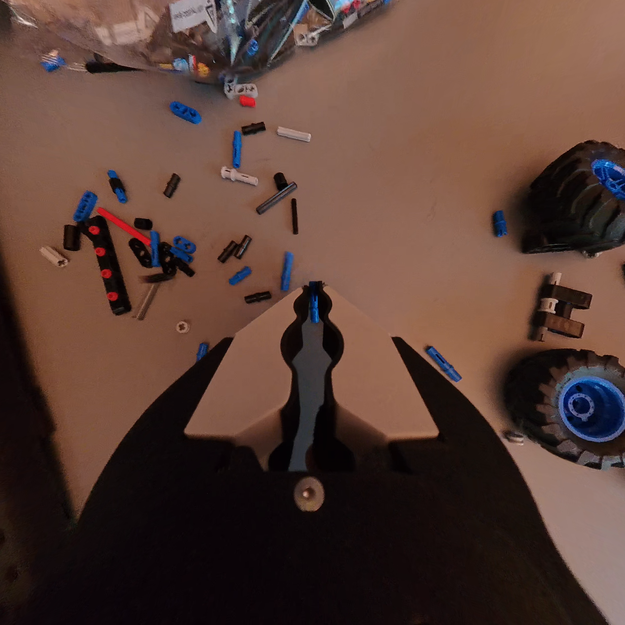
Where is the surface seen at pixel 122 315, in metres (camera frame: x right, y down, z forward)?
(-0.127, 0.002, 0.175)

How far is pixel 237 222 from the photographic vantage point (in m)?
0.18

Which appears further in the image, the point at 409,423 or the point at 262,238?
the point at 262,238

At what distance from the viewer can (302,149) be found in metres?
0.18

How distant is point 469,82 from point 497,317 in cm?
15.7

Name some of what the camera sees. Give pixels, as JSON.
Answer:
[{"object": "blue pin", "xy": [313, 302]}]

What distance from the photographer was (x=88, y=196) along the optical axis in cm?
18.4

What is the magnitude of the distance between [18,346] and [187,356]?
11.9 cm

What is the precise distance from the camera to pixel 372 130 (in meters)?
0.18

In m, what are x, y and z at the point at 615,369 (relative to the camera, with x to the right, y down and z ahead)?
(0.142, 0.027, 0.123)

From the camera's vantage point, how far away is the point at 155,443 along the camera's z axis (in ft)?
0.20

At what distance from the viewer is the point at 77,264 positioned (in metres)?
0.18

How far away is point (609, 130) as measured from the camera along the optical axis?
0.16 meters

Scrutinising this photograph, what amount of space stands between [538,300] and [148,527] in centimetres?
20.0

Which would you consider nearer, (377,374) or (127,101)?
(377,374)

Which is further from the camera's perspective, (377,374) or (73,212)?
(73,212)

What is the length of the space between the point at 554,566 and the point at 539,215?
0.16 m

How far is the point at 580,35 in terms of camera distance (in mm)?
171
